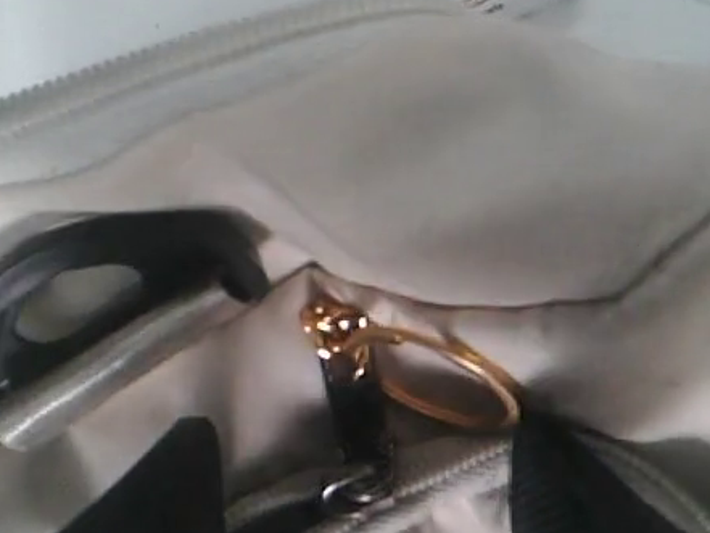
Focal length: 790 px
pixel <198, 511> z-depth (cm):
10
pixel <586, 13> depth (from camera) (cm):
27
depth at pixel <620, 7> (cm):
26
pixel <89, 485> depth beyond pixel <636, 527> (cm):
5
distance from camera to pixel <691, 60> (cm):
25
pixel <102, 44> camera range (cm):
39
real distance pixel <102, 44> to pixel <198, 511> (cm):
33
